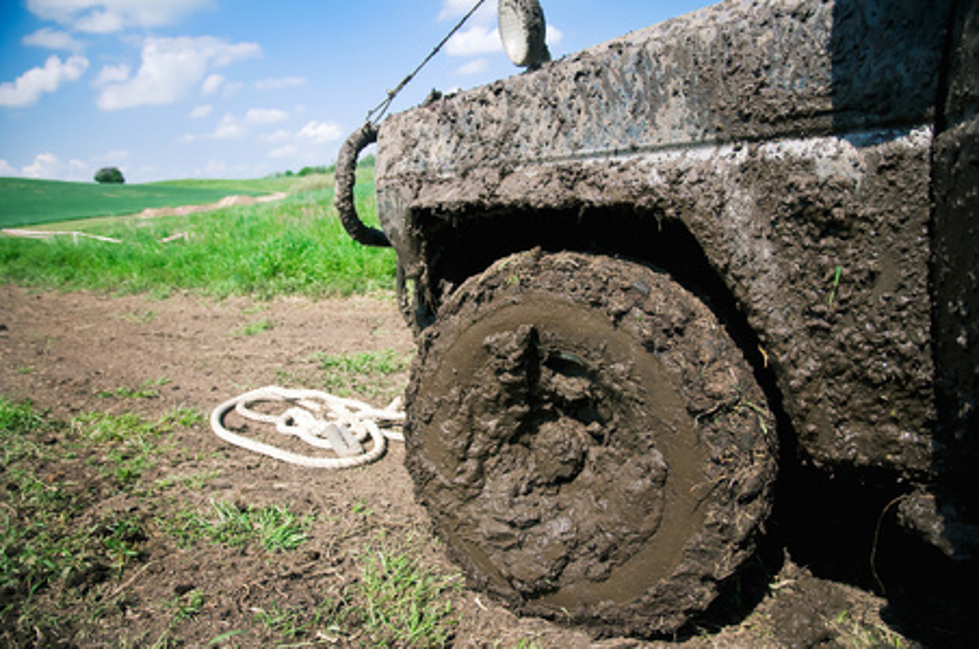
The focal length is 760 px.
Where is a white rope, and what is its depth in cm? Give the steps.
Position in the image: (315, 425)
Edge pixels: (211, 414), (403, 438)
Size in the image = sqrt((403 - 211)^2 + (438 - 414)^2) = 193 px
True size ≈ 64.1 cm
Depth = focal length * true size / size in the image = 760 * 64.1 / 193 = 252.4 cm
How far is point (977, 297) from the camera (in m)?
0.997
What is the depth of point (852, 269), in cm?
112.9
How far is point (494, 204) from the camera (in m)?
1.403
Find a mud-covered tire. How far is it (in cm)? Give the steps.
Position in the image: (590, 442)
Edge pixels: (473, 277), (707, 602)
Size in the image = sqrt((707 - 473)^2 + (602 - 277)^2) = 400 px
True size ≈ 73.7 cm
Depth = focal length * true size / size in the image = 760 * 73.7 / 400 = 140.0 cm
